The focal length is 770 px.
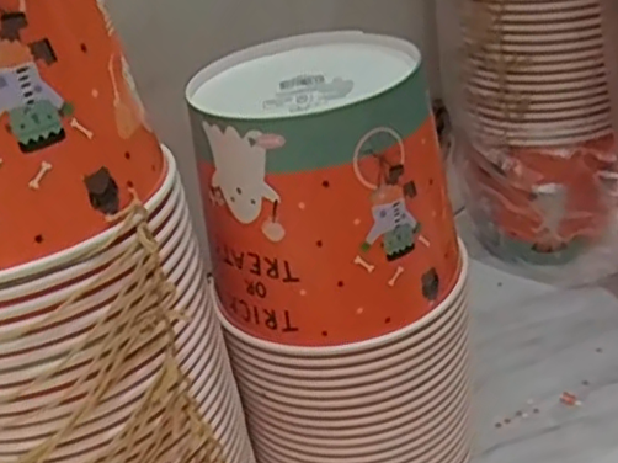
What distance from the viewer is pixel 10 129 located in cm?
30.3

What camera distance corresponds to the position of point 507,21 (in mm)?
603

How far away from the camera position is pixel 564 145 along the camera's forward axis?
24.74 inches

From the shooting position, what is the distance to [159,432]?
0.379m

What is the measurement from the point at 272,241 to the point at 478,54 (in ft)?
1.008

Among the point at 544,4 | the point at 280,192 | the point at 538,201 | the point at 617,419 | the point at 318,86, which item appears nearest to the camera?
the point at 280,192

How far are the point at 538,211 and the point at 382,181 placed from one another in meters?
0.302

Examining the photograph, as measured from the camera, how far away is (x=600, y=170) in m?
0.646

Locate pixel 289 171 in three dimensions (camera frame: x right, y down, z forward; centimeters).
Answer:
(-0.9, -3.0, 38.6)

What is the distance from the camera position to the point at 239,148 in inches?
15.34

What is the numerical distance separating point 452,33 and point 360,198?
0.306m

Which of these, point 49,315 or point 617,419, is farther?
point 617,419

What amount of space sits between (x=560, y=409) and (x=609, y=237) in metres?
0.189

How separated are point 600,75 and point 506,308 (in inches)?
8.00

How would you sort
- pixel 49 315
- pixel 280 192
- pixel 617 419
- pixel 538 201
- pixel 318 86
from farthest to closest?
pixel 538 201
pixel 617 419
pixel 318 86
pixel 280 192
pixel 49 315

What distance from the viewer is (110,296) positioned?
34.1 cm

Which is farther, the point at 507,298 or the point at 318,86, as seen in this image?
the point at 507,298

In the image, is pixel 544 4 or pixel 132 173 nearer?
pixel 132 173

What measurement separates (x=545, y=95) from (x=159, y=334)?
39.2 cm

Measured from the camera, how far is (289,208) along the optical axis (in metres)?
0.393

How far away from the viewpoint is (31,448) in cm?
35.9

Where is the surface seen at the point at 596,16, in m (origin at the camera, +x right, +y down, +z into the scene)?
(0.208, -0.155, 0.558)

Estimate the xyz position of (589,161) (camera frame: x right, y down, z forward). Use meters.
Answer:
(0.231, -0.057, 0.629)
